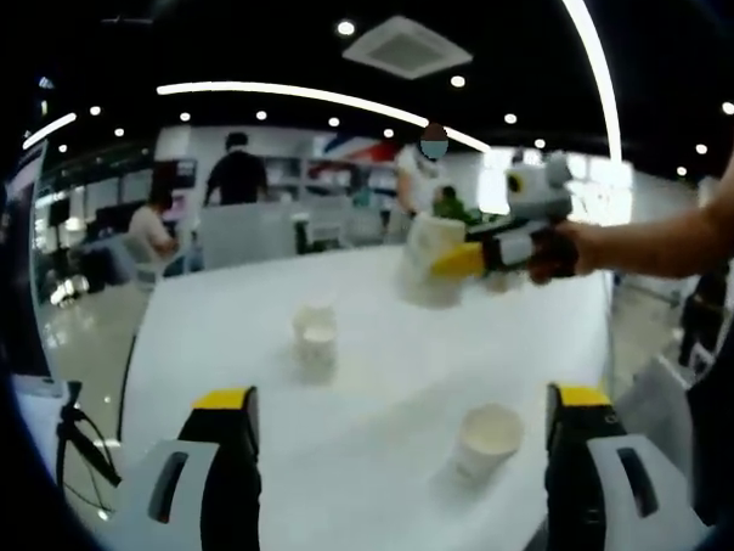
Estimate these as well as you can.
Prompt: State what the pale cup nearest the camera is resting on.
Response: The cup is on the white table.

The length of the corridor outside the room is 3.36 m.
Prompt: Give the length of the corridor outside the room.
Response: 3.36 m

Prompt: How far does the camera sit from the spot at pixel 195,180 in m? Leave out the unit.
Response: 2.35

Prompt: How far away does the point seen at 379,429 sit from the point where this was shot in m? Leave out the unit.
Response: 0.31

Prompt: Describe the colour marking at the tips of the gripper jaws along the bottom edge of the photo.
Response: Yellow tips on black jaws

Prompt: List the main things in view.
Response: Table, cups, grippers, people, ceiling lights

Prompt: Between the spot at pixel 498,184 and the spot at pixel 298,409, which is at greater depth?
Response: spot at pixel 498,184

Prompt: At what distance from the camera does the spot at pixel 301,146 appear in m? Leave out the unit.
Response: 4.89

